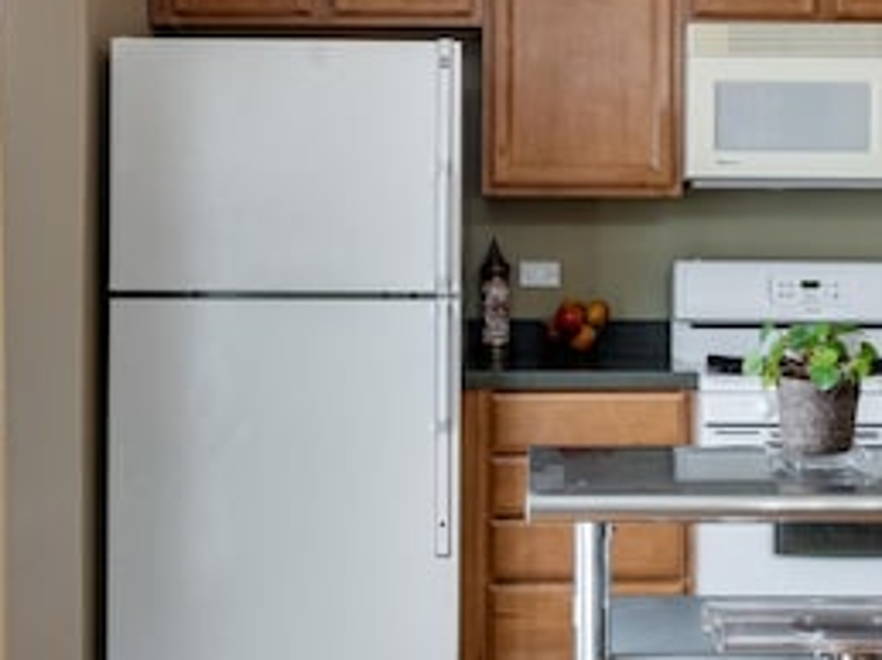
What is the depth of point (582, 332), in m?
3.750
